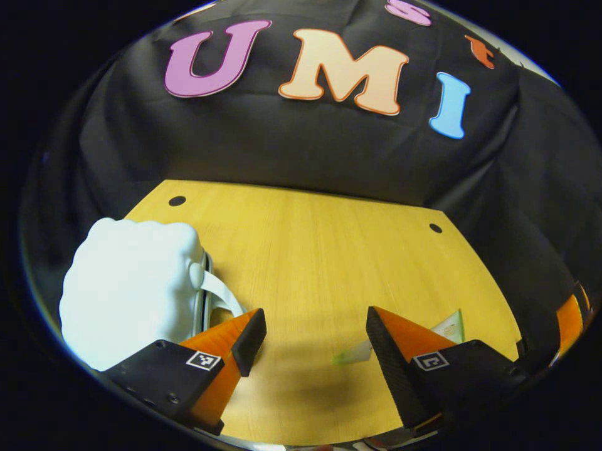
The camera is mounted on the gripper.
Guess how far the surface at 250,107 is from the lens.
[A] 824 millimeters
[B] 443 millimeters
[B]

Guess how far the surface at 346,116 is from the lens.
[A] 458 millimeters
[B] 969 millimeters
[A]

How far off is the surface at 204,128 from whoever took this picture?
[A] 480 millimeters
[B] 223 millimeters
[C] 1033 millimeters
[A]

